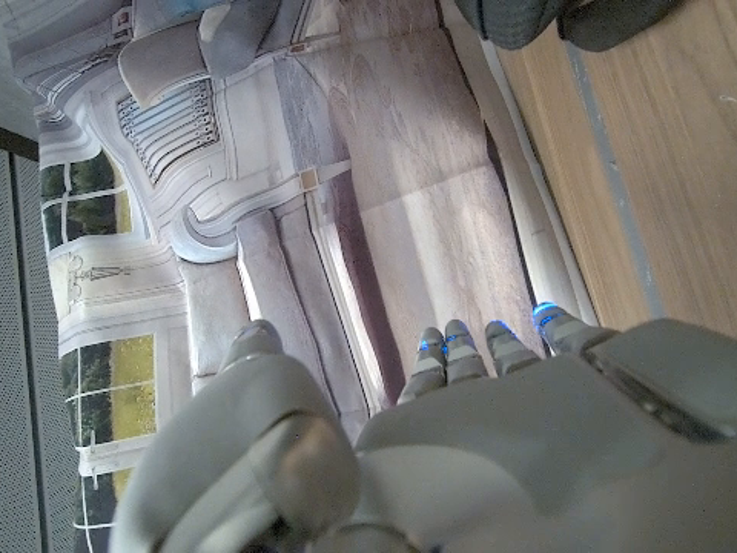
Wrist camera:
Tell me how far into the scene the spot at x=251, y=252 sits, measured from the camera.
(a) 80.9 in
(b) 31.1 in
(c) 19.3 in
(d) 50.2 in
c

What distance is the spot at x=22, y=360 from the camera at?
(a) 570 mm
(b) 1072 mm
b

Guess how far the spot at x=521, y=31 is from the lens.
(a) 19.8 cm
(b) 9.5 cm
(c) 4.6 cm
a

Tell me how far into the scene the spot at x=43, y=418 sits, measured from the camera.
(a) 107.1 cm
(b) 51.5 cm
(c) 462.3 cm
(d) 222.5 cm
a

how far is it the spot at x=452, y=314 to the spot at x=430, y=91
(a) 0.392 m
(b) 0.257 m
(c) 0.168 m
b

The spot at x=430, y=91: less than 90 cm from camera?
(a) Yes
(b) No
a

